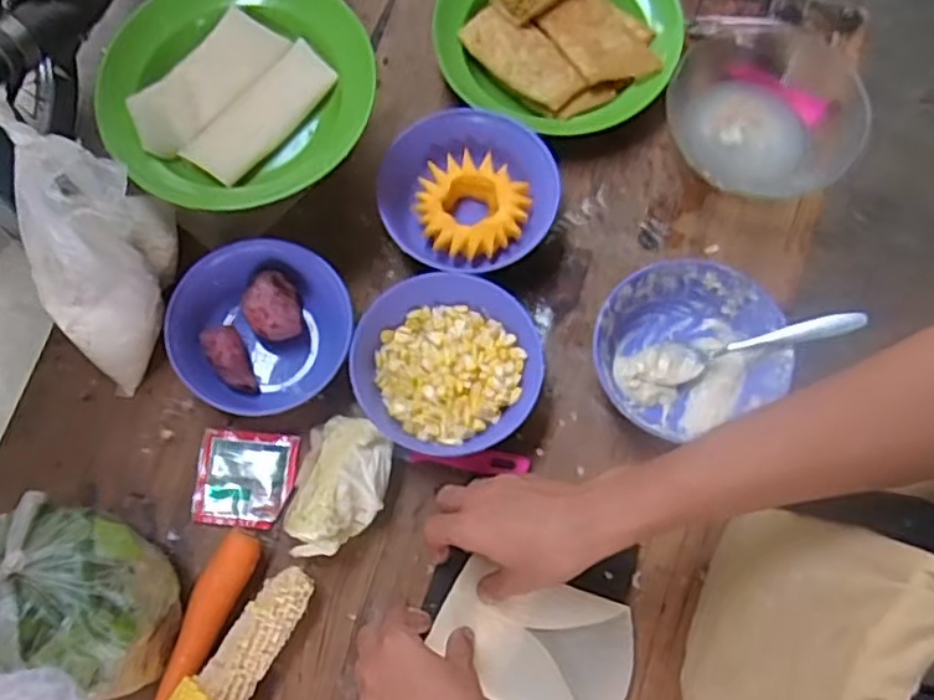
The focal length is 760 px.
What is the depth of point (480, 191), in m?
0.625
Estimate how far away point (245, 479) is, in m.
0.611
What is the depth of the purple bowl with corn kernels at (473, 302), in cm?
60.9
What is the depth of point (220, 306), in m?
0.596
